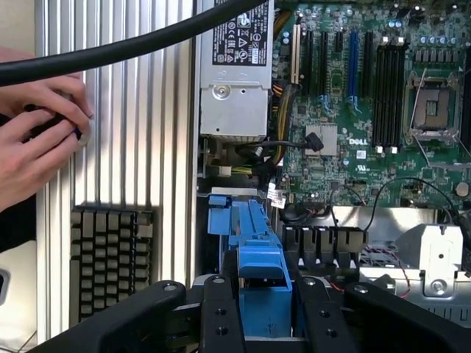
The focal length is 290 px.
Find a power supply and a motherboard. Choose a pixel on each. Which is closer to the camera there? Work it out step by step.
Power supply: pixel (234, 102), depth ≈ 27.1 cm
Motherboard: pixel (368, 159), depth ≈ 41.8 cm
Compare the depths: 27.1 < 41.8
Answer: power supply
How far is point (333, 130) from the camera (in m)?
0.408
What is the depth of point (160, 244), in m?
0.449
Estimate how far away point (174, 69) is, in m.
0.437
